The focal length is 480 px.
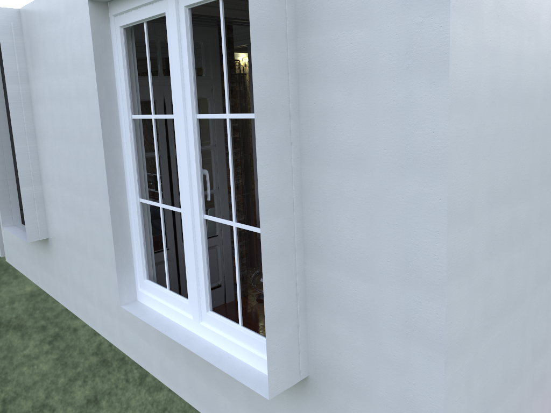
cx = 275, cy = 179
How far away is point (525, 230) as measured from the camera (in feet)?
7.29

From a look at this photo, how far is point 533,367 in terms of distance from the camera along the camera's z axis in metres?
2.48

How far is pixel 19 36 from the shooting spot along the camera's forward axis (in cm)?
466

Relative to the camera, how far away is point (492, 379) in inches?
82.8

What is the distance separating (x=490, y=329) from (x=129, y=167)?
230 cm

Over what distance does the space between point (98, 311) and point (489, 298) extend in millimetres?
3451

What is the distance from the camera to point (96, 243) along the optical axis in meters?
4.08

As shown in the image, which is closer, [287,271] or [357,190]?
[357,190]

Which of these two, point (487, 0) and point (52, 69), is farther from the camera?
point (52, 69)

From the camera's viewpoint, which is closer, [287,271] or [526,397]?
[287,271]

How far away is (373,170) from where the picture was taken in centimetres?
187

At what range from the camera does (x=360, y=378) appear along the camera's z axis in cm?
208

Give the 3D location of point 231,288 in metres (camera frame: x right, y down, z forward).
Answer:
(-0.45, 1.11, 4.86)

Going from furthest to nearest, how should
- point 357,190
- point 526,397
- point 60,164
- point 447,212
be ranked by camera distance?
point 60,164
point 526,397
point 357,190
point 447,212

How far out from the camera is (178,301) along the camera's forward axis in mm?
2921

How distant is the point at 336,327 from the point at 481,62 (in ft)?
4.14

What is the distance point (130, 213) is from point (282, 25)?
179cm

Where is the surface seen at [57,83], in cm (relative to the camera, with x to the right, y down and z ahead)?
(-192, -85, 419)

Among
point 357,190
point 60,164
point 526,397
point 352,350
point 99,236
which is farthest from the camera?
point 60,164

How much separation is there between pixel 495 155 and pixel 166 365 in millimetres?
2688

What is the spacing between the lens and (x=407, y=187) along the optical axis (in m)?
1.77

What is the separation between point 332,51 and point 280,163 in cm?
52

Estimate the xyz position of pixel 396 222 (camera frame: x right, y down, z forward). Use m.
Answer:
(0.47, 0.16, 1.83)
